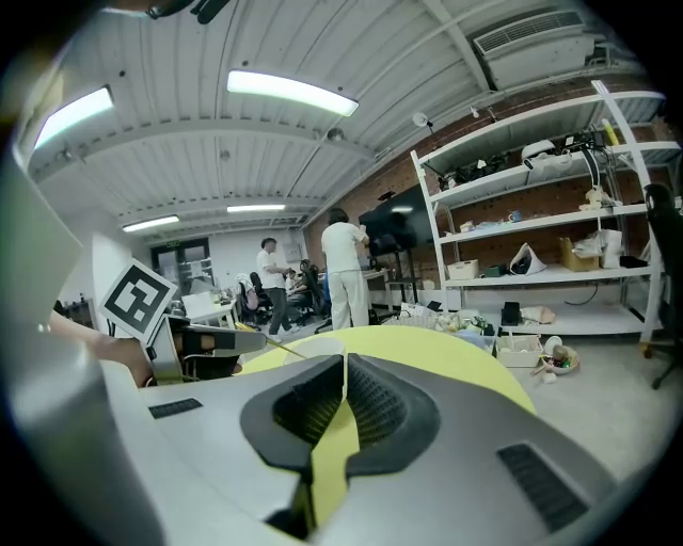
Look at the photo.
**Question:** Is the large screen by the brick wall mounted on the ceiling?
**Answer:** No, it is on a stand on the floor.

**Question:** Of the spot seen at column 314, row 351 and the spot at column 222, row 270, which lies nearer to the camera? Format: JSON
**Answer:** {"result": "spot seen at column 314, row 351"}

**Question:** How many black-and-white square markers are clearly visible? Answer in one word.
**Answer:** One

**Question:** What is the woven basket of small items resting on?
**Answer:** The floor

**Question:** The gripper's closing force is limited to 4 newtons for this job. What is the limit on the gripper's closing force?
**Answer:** 4 newtons

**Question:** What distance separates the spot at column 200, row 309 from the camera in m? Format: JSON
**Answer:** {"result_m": 1.58}

